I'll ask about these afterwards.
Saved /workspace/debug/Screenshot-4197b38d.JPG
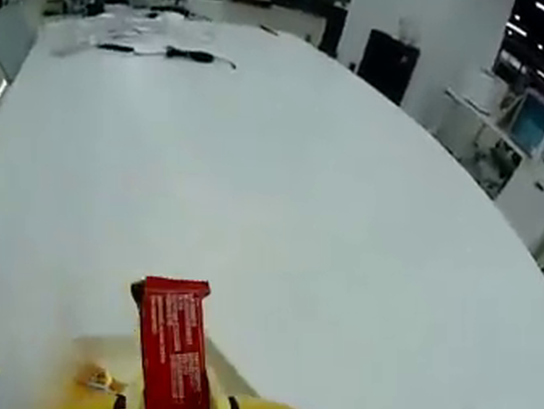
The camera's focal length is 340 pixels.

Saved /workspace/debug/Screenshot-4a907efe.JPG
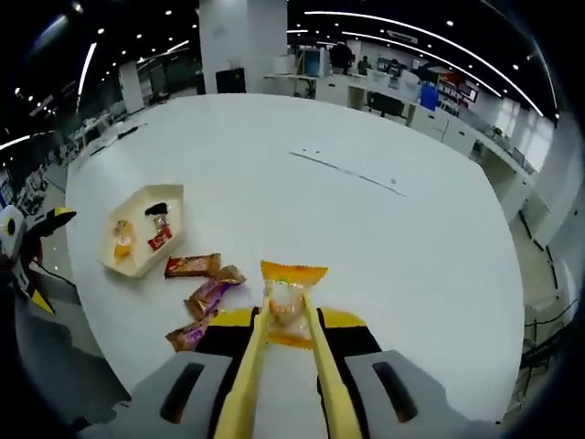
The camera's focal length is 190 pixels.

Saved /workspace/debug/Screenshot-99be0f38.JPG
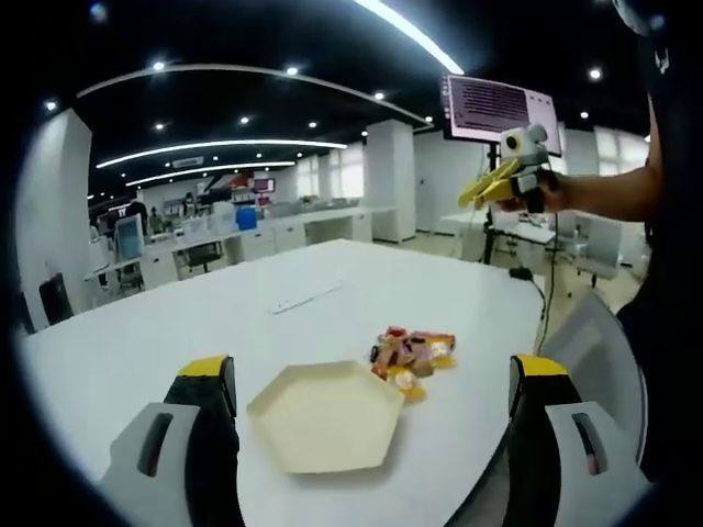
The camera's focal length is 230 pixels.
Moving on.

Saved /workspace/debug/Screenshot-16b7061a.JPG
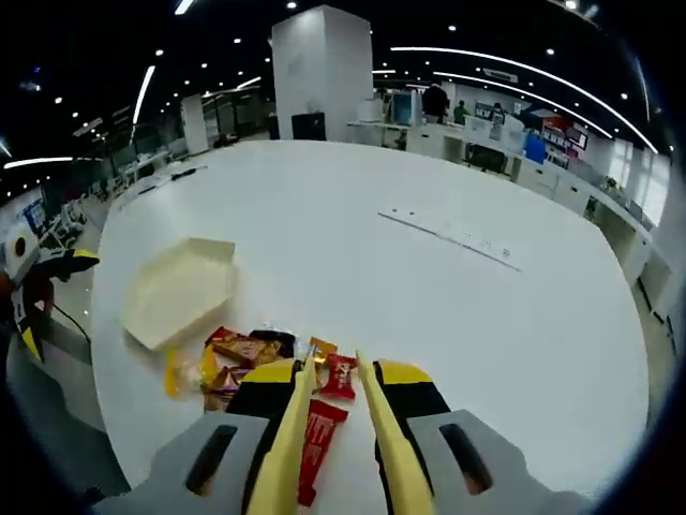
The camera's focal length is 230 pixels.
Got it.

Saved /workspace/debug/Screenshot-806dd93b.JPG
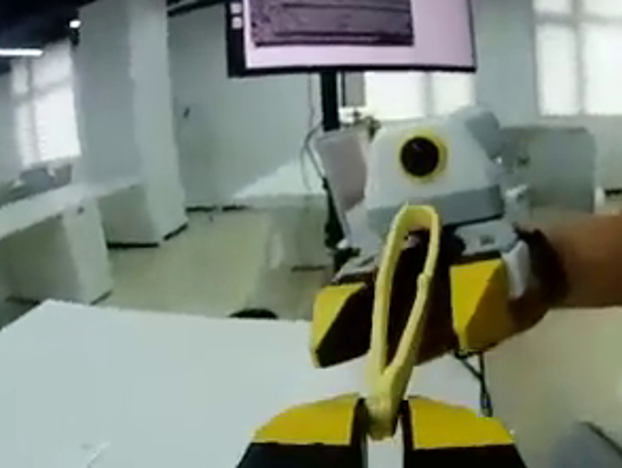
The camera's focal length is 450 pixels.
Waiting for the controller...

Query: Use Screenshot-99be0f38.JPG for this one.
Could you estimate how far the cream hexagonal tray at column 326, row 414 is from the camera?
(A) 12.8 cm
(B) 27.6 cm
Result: B
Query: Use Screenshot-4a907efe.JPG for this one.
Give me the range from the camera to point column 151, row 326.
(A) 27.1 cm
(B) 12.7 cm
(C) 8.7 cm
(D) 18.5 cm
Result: D
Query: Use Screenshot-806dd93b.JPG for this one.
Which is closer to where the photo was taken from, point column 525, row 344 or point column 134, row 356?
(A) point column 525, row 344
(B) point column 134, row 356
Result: B
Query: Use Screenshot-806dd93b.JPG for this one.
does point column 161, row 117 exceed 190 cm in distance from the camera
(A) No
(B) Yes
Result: B
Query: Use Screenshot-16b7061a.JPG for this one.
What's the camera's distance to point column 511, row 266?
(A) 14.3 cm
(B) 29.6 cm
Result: B
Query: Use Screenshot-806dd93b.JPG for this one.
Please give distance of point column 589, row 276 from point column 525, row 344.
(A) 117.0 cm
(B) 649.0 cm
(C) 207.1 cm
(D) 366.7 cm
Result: C
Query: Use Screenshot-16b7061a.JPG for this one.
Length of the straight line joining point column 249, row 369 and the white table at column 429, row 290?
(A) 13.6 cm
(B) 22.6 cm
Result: B
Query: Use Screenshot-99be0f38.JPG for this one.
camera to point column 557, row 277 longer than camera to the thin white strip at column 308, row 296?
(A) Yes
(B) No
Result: A
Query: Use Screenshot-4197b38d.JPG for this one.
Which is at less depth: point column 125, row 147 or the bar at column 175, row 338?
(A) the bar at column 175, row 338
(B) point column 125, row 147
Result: A
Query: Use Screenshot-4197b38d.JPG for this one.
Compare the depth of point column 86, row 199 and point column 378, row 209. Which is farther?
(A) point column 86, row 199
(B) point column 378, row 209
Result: B
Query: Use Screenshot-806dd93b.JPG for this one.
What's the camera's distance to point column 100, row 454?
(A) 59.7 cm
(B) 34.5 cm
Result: A
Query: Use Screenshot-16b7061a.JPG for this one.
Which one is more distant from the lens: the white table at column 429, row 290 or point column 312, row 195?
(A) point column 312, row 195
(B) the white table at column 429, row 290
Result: A
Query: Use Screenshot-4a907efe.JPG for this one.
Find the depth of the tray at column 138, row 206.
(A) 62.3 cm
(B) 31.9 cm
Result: B
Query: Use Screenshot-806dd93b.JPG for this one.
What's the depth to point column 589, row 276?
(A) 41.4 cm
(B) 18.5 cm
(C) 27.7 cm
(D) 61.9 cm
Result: C
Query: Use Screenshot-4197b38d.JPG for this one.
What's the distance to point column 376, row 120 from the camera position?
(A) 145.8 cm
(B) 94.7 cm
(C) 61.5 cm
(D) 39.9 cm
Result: B
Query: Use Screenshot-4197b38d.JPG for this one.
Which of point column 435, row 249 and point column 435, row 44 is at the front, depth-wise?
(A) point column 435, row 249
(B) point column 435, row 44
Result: A
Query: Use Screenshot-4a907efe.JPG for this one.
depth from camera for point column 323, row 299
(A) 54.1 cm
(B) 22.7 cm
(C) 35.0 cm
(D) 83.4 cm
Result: B
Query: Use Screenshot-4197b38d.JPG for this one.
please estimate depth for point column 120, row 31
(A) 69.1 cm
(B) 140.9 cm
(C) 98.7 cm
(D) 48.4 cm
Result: C
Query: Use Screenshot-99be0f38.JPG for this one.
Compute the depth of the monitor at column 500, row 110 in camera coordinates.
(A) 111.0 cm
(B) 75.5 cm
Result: B
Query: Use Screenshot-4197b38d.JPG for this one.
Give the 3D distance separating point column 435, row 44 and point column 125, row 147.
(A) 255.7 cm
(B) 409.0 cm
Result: A
